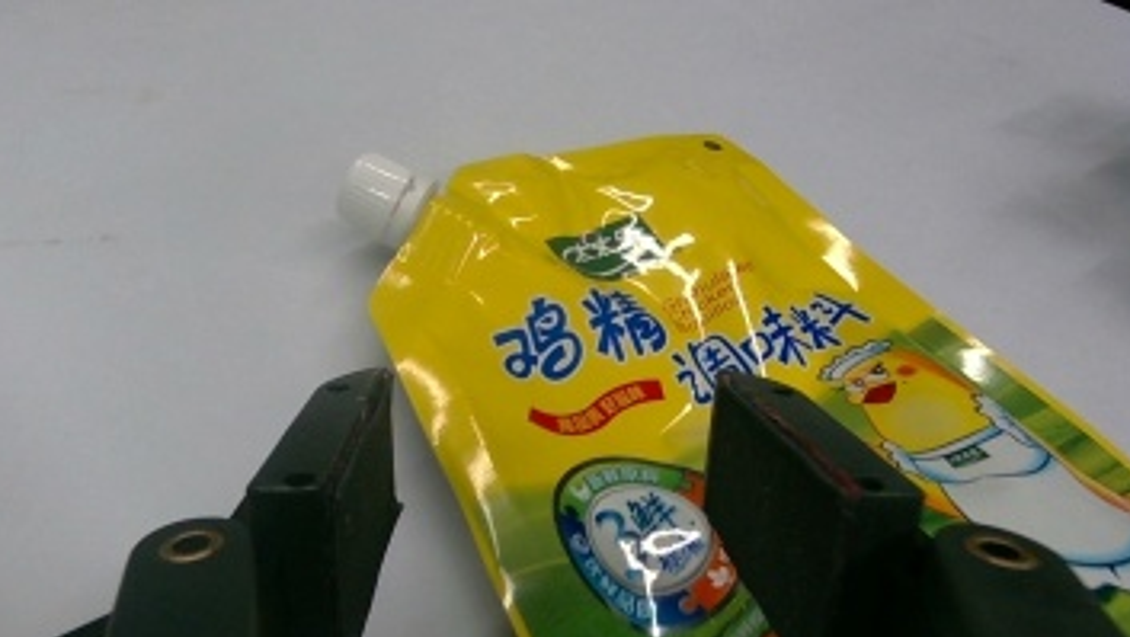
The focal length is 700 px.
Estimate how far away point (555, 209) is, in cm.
20.1
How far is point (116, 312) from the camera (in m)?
0.179
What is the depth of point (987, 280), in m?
0.215
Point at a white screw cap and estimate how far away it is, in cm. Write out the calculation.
Pixel: (385, 193)
Endpoints: (346, 182), (415, 216)
Size in the image = √((415 − 346)² + (216 − 182)²) = 77 px
Actual size ≈ 2.0 cm
Distance = focal length × actual size ÷ size in the image = 700 × 2.0 ÷ 77 = 18.2 cm
